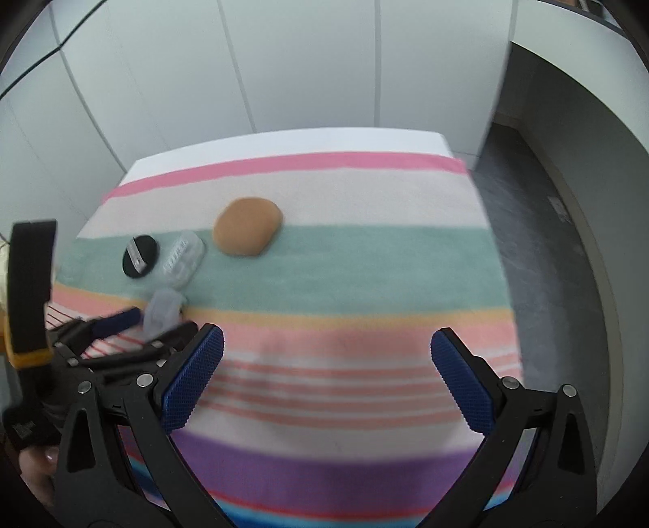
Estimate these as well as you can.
Q1. Which has the larger depth value, the spot at <311, 174> or the sponge at pixel <247, 231>?
A1. The spot at <311, 174>.

Q2. Work out which of the striped cloth at pixel <365, 260> and the spot at <333, 175> is closer to the camera.
A2. The striped cloth at pixel <365, 260>.

Q3. What's the camera depth reading for the spot at <224, 408>?
A3. Approximately 0.152m.

Q4. Between the striped cloth at pixel <365, 260> and the sponge at pixel <247, 231>, what's the distance?
A4. Approximately 0.105m.

Q5. Is it more than 0.3m from the camera to the spot at <379, 419>? Answer yes or no.
A5. No.

Q6. Who is nearer to the camera, the spot at <225, 99> or the spot at <413, 459>?
A6. The spot at <413, 459>.

